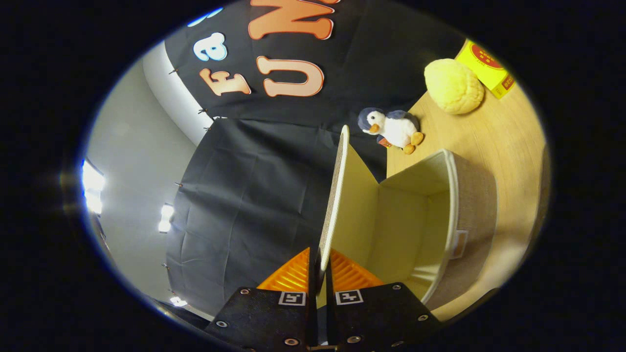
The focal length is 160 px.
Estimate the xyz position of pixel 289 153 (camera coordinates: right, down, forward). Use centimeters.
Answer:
(-18.8, -21.3, 102.1)

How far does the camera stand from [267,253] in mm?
799

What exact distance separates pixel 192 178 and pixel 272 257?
84.7 centimetres

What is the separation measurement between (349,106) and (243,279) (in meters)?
1.300

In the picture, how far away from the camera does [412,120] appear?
42.1 cm

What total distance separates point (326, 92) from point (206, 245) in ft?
4.073

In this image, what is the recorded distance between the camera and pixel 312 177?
0.974 m

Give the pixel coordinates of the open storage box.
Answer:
(469, 205)

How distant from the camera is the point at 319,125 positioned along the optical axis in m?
0.999

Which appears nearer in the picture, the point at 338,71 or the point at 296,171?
the point at 338,71

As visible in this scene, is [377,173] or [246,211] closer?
[246,211]

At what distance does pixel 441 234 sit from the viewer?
25.1cm

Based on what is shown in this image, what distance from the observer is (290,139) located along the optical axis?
102.4cm

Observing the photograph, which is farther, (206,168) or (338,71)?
(206,168)

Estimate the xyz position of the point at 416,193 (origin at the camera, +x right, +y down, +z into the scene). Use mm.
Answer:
(226, 29, 318)

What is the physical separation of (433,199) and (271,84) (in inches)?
34.70

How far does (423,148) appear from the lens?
42.6 cm

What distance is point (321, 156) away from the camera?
3.327ft
